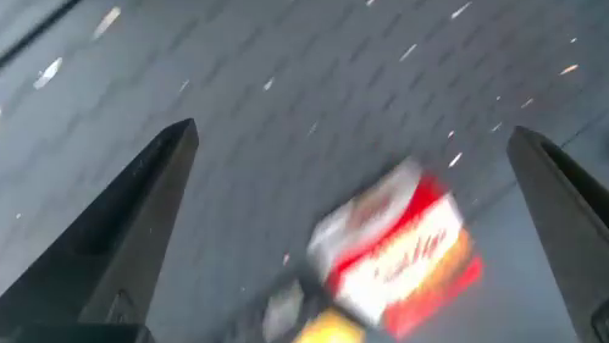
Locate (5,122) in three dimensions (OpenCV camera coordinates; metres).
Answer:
(-0.141, -0.023, 0.197)

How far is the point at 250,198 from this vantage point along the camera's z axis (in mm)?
283

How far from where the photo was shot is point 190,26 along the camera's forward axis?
0.206 meters

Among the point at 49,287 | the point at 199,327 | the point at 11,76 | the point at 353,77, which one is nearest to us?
the point at 49,287

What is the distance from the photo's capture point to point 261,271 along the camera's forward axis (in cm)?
32.9

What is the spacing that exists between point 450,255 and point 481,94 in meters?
0.130

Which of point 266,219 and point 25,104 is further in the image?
point 266,219

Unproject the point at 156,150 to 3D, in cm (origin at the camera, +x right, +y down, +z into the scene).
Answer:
(-3.9, -0.6, 10.9)

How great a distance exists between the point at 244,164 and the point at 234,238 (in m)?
0.063

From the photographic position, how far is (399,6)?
9.67 inches

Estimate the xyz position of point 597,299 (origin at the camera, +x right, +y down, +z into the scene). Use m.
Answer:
(0.062, 0.027, 0.083)

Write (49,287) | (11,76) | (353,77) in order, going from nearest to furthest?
1. (49,287)
2. (11,76)
3. (353,77)

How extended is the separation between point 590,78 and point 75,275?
1.397 ft

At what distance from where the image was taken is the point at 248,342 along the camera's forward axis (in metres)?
0.335

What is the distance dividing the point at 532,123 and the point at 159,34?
12.60 inches

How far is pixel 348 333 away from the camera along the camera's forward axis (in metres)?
0.362

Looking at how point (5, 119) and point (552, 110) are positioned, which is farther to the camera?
point (552, 110)

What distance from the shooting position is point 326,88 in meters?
0.258

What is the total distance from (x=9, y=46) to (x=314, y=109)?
6.25 inches

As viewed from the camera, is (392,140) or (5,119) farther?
(392,140)

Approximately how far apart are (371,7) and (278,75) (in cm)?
6.9

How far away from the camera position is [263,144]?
10.35 inches

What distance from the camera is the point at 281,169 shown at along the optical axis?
279 mm
